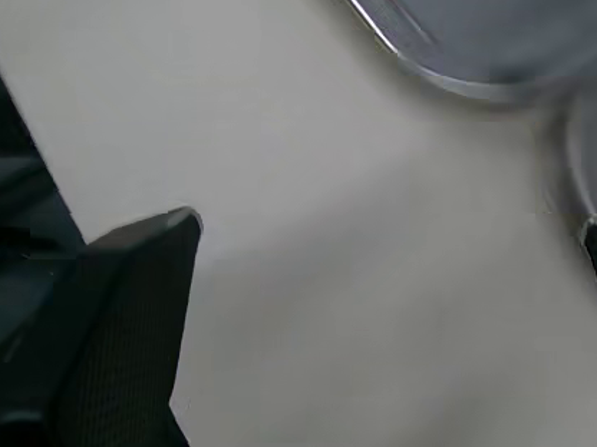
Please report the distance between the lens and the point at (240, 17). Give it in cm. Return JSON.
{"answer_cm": 22}
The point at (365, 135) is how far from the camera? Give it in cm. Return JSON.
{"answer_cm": 20}
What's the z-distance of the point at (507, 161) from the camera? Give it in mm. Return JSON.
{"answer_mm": 190}
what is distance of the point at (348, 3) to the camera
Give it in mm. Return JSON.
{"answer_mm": 201}
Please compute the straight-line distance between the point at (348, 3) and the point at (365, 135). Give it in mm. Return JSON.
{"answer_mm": 50}
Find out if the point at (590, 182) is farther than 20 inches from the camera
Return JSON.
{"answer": false}
